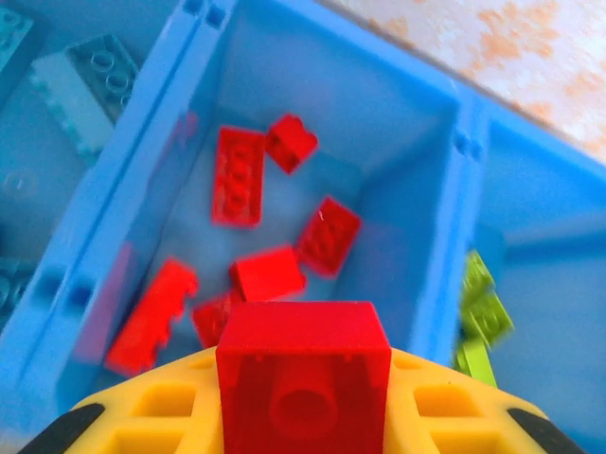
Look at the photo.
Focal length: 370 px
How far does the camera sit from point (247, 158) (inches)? Looks like 10.0 inches.
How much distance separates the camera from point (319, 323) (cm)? I'd estimate 6.7 centimetres.
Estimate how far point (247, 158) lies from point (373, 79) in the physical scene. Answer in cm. Roughly 9.6 centimetres in a straight line.
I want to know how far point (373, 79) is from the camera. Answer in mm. That's 213 millimetres.
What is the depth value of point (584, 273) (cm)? It's 26.4 centimetres away.
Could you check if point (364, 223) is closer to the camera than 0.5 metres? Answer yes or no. Yes.
